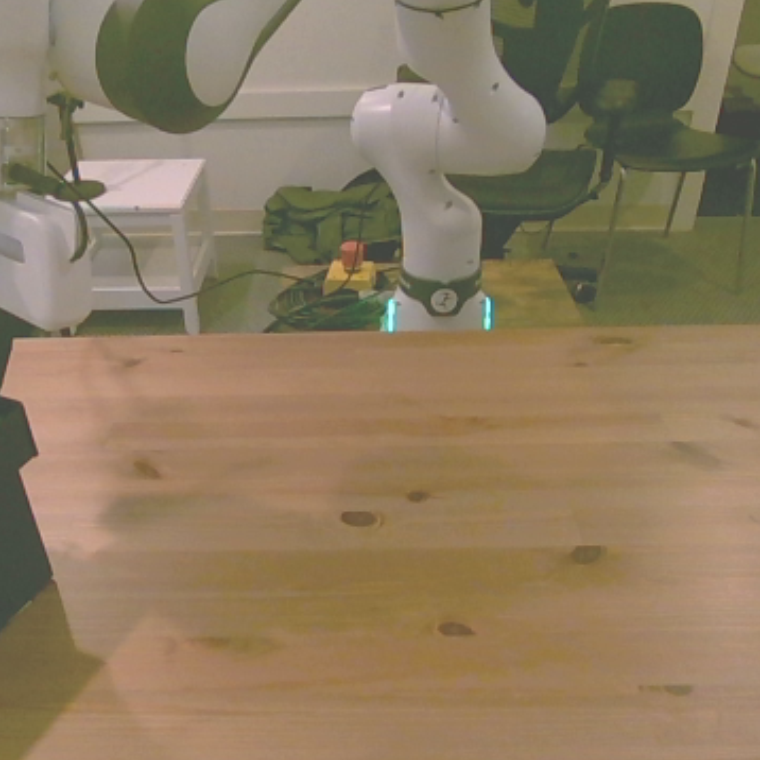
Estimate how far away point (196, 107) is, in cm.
52.9
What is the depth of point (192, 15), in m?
0.500
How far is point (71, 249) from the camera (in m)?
0.522
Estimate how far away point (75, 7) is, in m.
0.524
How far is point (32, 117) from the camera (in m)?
0.528
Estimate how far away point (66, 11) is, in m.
0.527
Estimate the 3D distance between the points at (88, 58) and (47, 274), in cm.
14.1
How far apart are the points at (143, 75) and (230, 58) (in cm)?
5.8
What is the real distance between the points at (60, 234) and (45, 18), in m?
0.133
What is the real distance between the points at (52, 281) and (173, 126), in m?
0.128
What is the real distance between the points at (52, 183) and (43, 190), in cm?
1.2
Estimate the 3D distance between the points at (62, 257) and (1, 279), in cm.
5.5
